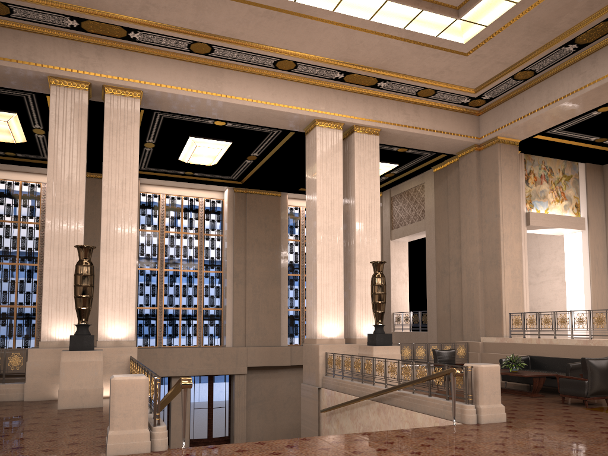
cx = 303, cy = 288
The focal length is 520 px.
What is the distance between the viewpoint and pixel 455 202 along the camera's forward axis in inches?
601

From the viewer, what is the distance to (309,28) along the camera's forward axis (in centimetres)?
1047

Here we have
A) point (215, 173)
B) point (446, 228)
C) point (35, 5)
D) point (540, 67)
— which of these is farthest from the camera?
point (215, 173)

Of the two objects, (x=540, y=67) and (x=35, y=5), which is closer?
(x=35, y=5)

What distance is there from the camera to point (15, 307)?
16405 millimetres

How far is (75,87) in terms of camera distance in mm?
10616

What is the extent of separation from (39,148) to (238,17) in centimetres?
816

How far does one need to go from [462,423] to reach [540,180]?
10497 mm

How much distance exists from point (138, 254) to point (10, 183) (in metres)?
4.46

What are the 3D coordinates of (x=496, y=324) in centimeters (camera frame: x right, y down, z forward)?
(502, 95, 1362)

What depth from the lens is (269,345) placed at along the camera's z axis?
18.8m

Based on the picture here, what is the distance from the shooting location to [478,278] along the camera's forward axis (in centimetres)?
1410

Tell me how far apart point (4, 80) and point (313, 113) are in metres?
6.54

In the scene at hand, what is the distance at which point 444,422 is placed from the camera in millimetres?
7653

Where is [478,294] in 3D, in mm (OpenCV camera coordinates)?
(4701, 165, 14062)

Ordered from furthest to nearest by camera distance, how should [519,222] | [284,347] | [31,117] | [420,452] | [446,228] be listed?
[284,347]
[446,228]
[519,222]
[31,117]
[420,452]

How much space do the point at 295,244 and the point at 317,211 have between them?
7711 millimetres

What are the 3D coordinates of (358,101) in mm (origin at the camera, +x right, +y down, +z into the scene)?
(1338, -4587, 12885)

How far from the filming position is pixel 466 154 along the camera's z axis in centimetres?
1470

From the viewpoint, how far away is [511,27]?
10.4 m

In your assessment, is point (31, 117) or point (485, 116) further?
point (485, 116)

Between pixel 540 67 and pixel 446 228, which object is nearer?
pixel 540 67

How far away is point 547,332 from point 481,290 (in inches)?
256
